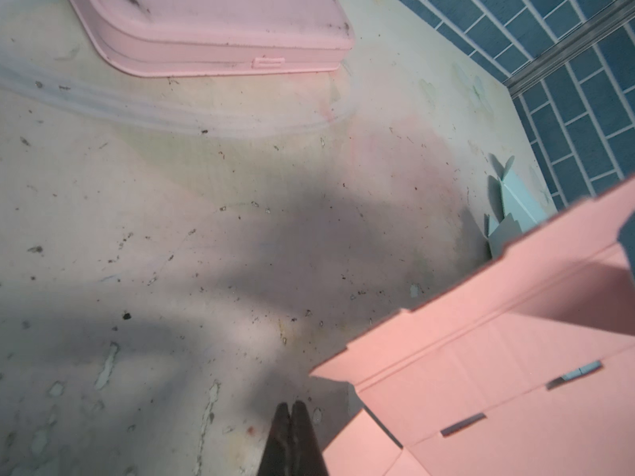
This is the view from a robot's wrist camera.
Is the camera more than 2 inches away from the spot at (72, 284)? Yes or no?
yes
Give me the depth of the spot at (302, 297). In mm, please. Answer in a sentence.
From where the picture was taken, the spot at (302, 297) is about 162 millimeters away.
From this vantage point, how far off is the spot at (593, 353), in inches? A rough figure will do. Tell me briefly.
The depth of the spot at (593, 353) is 4 inches.
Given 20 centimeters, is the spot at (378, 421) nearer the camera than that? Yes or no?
yes
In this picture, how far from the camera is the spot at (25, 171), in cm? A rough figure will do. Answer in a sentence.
The spot at (25, 171) has a depth from the camera of 10 centimeters.
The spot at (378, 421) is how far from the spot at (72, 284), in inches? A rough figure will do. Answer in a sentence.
A straight line from the spot at (72, 284) to the spot at (378, 421) would be 6 inches long.
